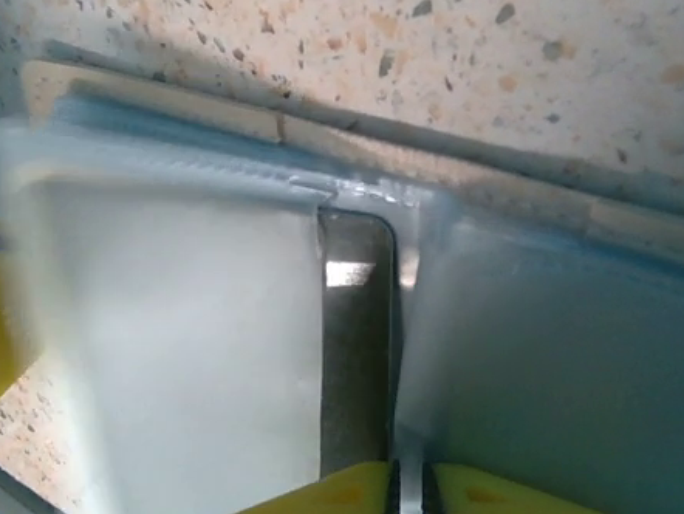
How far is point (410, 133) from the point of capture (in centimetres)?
7.6

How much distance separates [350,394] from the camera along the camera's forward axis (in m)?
0.093

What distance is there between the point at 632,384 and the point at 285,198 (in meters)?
0.051

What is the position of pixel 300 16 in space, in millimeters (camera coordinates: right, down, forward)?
(-5, -31, 79)

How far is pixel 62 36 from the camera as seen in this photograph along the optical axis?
110 mm

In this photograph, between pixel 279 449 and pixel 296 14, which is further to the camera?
pixel 279 449

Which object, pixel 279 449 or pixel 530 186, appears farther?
pixel 279 449

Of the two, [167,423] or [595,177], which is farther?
[167,423]

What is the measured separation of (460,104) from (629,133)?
0.019 metres

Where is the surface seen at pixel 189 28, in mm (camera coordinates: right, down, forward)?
(-22, -33, 92)

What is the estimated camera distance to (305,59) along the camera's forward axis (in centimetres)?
8.1

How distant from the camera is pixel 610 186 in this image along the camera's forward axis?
63mm

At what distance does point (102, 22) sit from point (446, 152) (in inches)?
2.53

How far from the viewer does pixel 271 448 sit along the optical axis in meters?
0.111

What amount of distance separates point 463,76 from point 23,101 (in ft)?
0.315

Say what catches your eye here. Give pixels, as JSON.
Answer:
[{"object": "clear inner sleeve", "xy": [587, 384]}]

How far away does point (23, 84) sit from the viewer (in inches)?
4.86

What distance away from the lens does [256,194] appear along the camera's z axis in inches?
3.50
